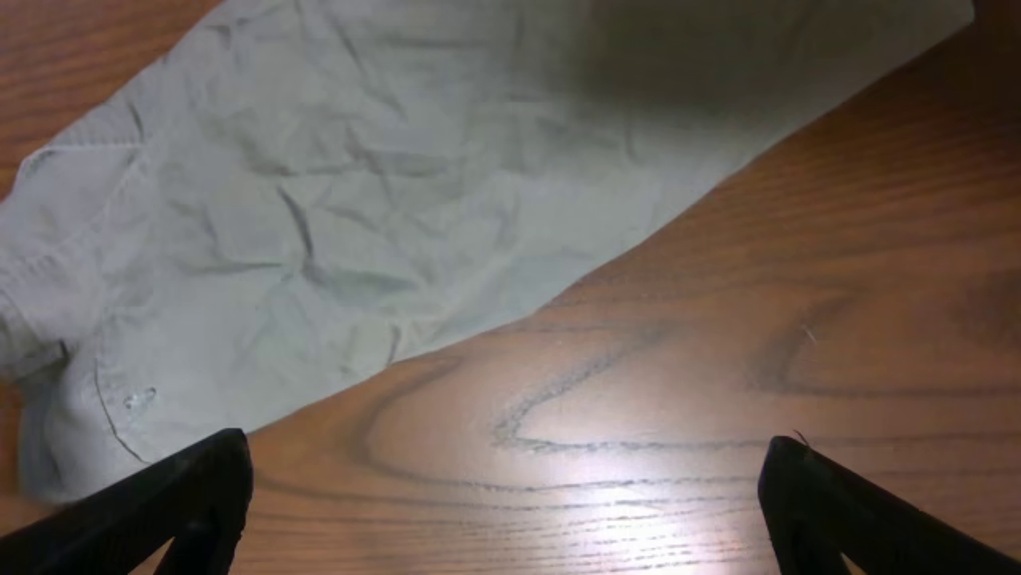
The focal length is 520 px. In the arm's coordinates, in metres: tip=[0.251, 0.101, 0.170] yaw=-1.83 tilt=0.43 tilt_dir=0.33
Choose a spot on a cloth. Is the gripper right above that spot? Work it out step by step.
Cloth: pixel (367, 170)
Going straight down, the gripper lands at: (593, 326)
Gap right in the image ≈ -0.127 m
Gap up in the image ≈ 0.085 m
Image right, in the arm's axes = (cos(yaw), sin(yaw)) = (cos(-1.83), sin(-1.83)) = (-0.256, -0.967)
Image up, in the arm's axes = (-sin(yaw), cos(yaw)) = (0.967, -0.256)
Move = gap right · image right + gap up · image up = -0.127 · (-0.256, -0.967) + 0.085 · (0.967, -0.256) = (0.115, 0.101) m
Target = tip + move = (0.251, 0.101) + (0.115, 0.101) = (0.366, 0.202) m
Length of the move = √(0.115² + 0.101²) = 0.153 m
Lined up (within 0.02 m)? 0.153 ≥ 0.02, so no
